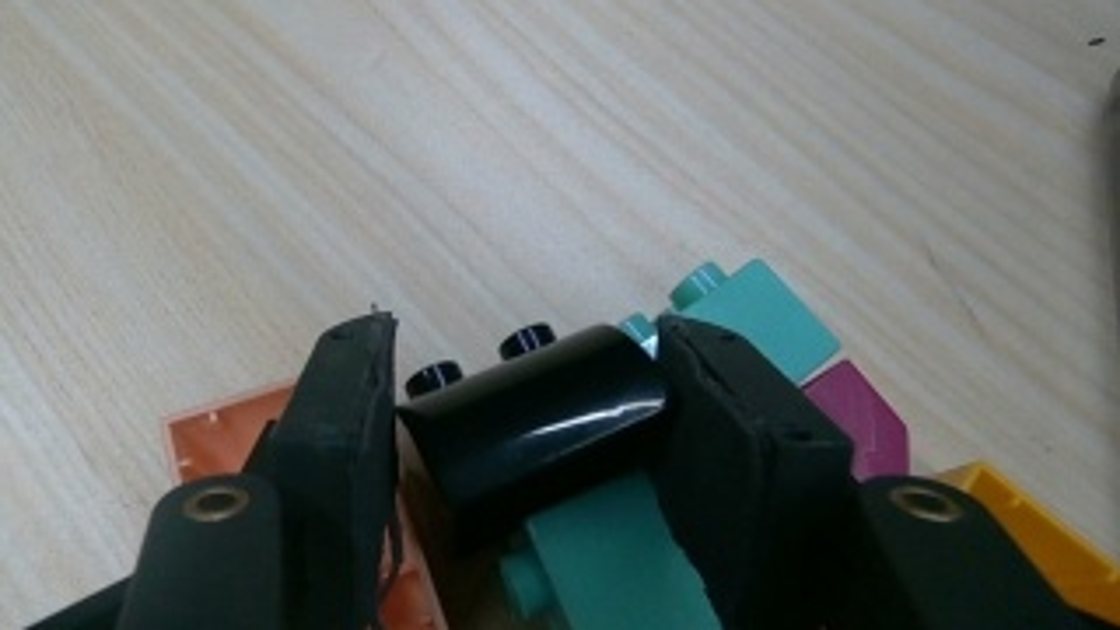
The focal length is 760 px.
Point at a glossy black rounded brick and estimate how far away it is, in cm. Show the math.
Location: (537, 428)
Opposite edges: (437, 478), (660, 378)
Size in pixels = sqrt((660 - 437)^2 + (478 - 378)^2) = 244 px
Physical size ≈ 2.7 cm
Depth = focal length * physical size / size in pixels = 760 * 2.7 / 244 = 8.4 cm
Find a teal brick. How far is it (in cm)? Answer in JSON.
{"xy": [631, 617], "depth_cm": 9.6}
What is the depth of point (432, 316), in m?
0.149
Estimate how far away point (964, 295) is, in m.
0.155
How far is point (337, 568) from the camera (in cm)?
7.1
